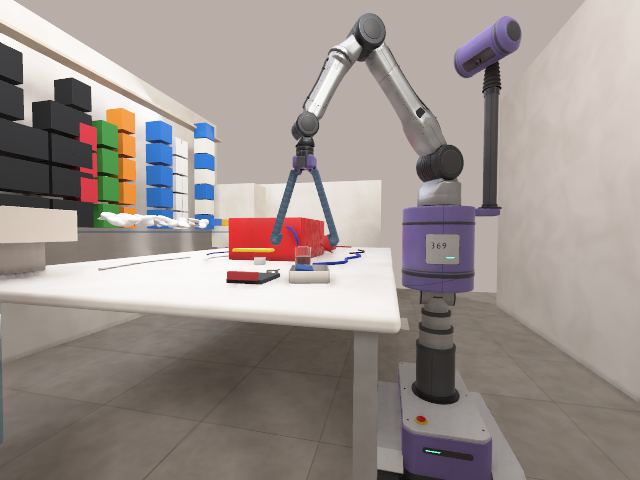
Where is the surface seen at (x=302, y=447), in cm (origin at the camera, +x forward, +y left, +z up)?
(127.8, 7.6, -90.5)

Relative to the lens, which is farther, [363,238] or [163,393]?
[363,238]

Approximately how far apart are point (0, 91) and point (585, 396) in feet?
12.527

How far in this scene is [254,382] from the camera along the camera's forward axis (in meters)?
1.829

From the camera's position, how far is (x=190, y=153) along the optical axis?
4.008m

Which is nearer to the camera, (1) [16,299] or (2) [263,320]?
(2) [263,320]

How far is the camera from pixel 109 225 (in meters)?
2.385

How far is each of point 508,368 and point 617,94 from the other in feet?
6.120

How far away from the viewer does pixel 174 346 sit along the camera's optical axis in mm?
2399

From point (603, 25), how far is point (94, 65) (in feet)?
13.142

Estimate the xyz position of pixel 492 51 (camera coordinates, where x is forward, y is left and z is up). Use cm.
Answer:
(113.4, -66.7, 72.9)

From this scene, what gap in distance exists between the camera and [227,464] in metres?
1.184

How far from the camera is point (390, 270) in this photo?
1.235m

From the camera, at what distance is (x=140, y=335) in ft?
8.695

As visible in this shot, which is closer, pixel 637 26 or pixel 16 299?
pixel 16 299

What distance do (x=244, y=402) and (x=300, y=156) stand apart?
137.4 cm

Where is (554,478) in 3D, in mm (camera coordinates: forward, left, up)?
(1121, -896, -912)

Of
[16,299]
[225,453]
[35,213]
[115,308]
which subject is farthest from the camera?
[225,453]

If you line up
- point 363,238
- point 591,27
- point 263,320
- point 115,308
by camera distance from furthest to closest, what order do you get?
point 363,238
point 591,27
point 115,308
point 263,320

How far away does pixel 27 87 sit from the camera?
7.212 ft

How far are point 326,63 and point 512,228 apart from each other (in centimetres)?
313.7

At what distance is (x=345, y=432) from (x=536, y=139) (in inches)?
118.82

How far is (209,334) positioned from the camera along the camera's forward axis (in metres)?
2.681
